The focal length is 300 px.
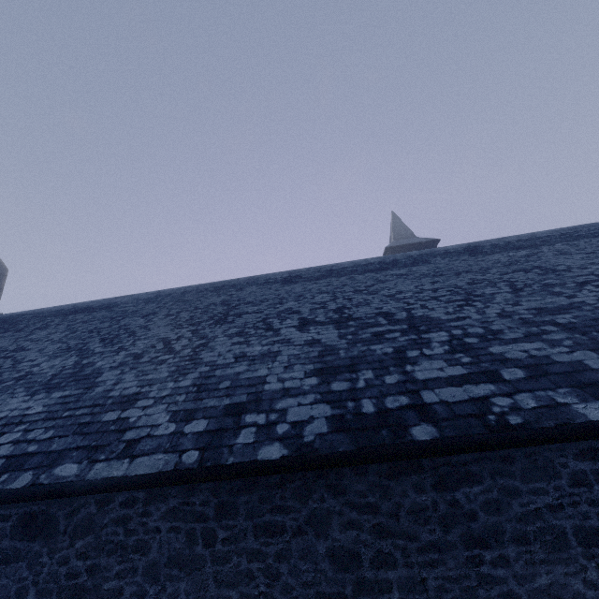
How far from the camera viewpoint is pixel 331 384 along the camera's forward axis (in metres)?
5.16

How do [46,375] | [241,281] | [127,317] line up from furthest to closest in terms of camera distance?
[241,281], [127,317], [46,375]

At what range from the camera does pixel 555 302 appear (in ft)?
22.0

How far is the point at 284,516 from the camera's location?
150 inches

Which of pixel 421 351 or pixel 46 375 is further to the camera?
pixel 46 375

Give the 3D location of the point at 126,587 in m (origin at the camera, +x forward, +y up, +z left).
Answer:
(3.74, -3.60, 2.16)

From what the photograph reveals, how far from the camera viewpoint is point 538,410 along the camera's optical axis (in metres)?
3.96

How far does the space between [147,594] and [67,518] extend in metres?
1.51

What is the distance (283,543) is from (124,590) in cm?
206

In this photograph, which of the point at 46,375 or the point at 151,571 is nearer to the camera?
the point at 151,571

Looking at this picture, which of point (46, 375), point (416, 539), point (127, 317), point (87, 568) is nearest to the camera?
point (416, 539)

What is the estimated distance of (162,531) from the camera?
12.9 feet

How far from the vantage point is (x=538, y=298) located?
7055mm

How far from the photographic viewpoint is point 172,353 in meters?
7.16

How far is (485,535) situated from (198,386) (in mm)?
4808

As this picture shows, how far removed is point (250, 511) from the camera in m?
3.88

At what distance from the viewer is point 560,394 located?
13.6 feet

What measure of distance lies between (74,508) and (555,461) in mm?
6350

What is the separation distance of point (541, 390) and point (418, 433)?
1.98 meters

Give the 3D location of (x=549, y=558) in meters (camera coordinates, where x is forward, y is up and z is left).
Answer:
(3.38, -2.92, -2.83)

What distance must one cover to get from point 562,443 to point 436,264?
8001 millimetres

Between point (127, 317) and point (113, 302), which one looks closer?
point (127, 317)

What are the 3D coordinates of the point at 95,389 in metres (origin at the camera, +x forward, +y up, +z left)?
(6.22, -1.88, 4.23)
